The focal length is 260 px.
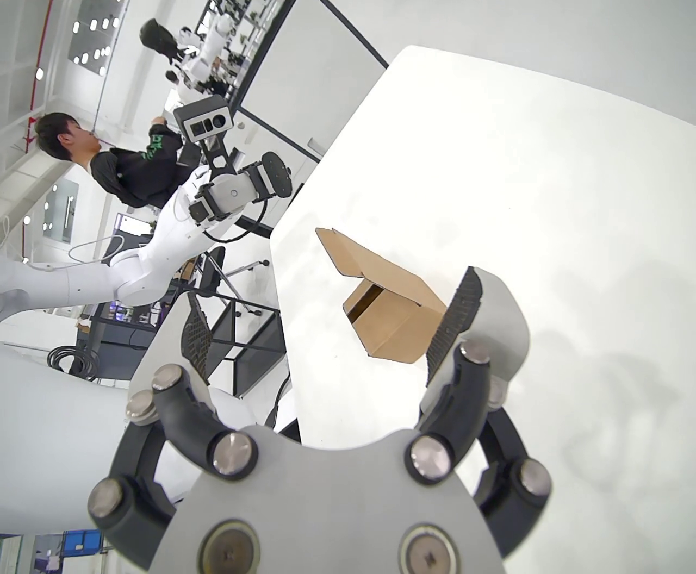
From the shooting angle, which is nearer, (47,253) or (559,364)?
(559,364)

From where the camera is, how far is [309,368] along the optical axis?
473 millimetres

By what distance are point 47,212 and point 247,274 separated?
180.95 inches

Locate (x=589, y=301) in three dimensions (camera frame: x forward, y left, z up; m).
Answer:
(0.208, -0.218, -0.019)

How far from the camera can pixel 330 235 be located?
0.780 ft

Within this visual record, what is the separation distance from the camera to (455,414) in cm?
6.5

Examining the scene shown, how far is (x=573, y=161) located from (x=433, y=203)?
162mm

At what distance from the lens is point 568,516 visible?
0.176 metres

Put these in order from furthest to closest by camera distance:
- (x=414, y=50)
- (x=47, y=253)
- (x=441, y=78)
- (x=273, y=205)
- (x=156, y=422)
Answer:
(x=47, y=253) → (x=273, y=205) → (x=414, y=50) → (x=441, y=78) → (x=156, y=422)

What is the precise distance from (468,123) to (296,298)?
1.445 feet

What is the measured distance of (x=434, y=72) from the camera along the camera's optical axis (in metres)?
0.441

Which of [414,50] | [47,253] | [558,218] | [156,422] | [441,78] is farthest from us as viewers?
[47,253]

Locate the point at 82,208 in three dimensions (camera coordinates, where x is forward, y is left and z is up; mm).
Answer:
(4440, 4514, 1248)

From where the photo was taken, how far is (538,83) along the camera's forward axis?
0.957ft

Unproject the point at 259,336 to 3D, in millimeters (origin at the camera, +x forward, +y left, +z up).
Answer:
(1921, 571, -423)

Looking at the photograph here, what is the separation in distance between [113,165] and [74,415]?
3.412ft

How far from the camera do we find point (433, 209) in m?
0.366

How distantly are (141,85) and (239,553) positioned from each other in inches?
260.92

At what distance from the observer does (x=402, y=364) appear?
333mm

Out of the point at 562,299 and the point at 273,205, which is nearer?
the point at 562,299

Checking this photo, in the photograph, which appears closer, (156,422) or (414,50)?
(156,422)

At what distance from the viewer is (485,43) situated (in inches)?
46.05

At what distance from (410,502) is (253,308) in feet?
7.211
